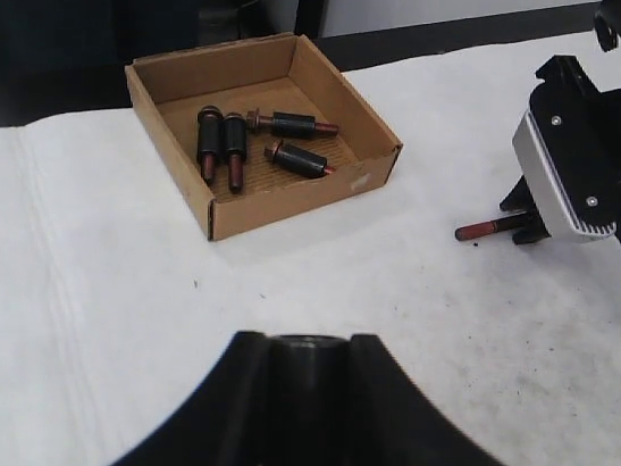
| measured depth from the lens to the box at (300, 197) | 0.38 meters. |
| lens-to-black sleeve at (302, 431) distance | 0.11 meters. |
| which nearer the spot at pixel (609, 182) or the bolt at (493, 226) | The spot at pixel (609, 182). |
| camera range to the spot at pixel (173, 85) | 0.45 meters. |
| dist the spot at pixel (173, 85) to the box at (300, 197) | 0.16 meters. |
